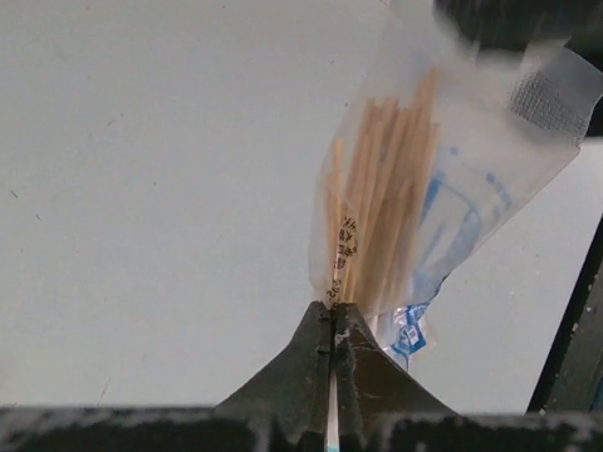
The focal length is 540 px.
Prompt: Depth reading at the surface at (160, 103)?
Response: 29.1 cm.

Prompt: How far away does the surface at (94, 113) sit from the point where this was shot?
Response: 27.9 cm.

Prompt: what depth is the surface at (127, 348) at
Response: 29.1 cm.

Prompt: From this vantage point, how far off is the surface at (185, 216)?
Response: 29.9 cm.

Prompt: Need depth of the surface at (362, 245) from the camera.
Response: 13.8 cm.

